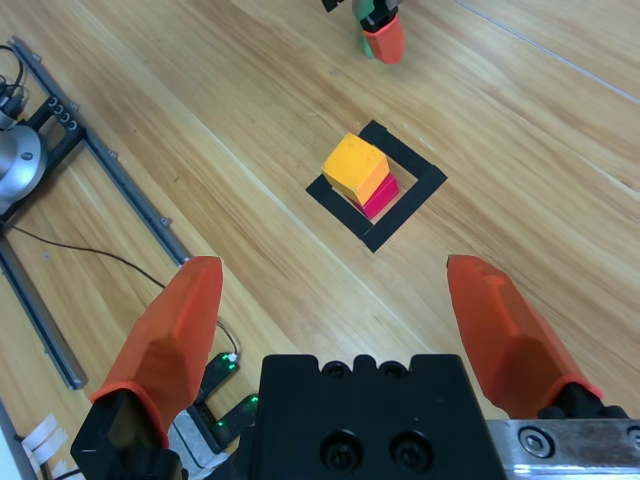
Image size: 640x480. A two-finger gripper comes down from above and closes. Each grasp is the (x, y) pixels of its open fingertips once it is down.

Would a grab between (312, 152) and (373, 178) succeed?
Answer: No

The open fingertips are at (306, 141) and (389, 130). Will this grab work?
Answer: No

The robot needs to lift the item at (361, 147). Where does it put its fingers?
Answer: [[324, 208], [393, 141]]

